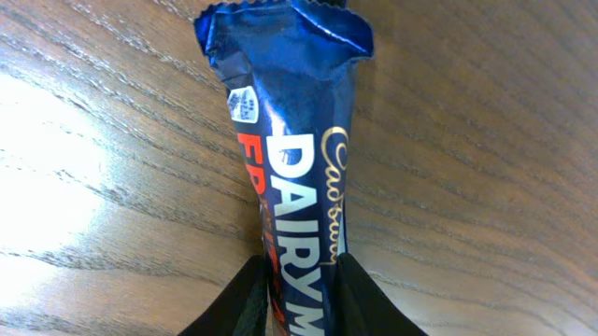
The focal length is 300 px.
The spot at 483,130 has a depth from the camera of 10.3cm.
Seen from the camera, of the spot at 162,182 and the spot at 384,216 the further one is the spot at 384,216.
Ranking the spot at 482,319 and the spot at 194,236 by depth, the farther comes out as the spot at 482,319.
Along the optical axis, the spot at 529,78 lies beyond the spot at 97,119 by 2.4cm.
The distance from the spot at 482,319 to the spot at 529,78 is 10.4cm.
